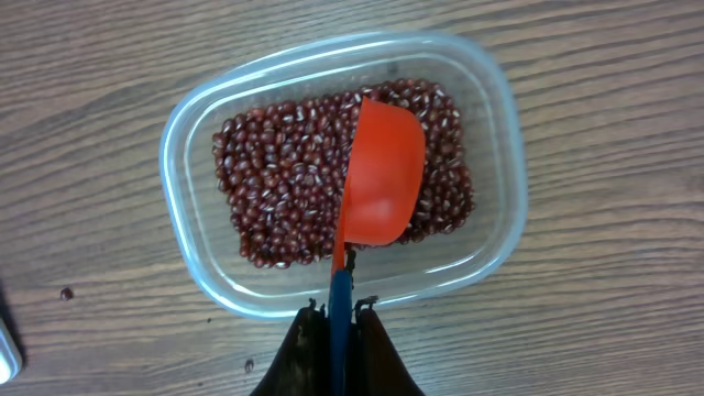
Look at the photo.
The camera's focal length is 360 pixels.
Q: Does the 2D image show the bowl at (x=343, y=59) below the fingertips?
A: No
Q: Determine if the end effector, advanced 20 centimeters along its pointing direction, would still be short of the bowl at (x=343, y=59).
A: No
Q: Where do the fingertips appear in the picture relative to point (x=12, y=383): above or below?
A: Above
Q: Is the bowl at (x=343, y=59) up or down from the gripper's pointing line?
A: Up
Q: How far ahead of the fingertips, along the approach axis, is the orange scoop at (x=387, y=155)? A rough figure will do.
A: Approx. 5 centimeters
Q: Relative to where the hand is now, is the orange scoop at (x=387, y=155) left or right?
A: Right
